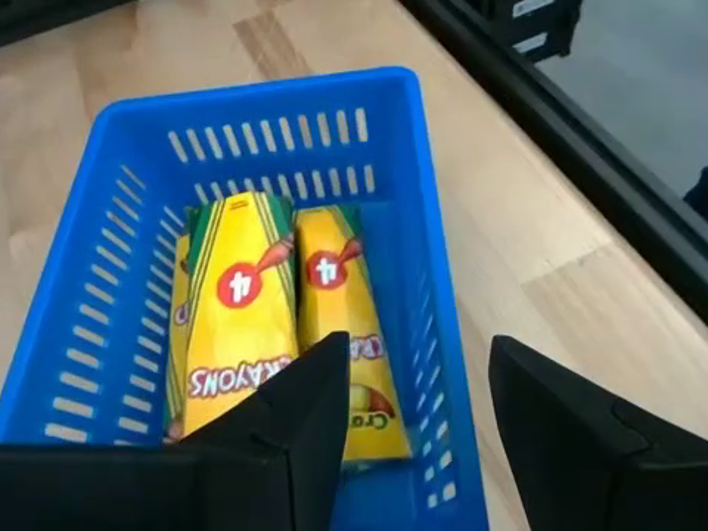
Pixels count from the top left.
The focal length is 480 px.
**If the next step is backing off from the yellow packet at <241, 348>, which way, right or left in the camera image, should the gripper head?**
Right.

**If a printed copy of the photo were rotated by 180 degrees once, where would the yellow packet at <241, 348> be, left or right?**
Right.

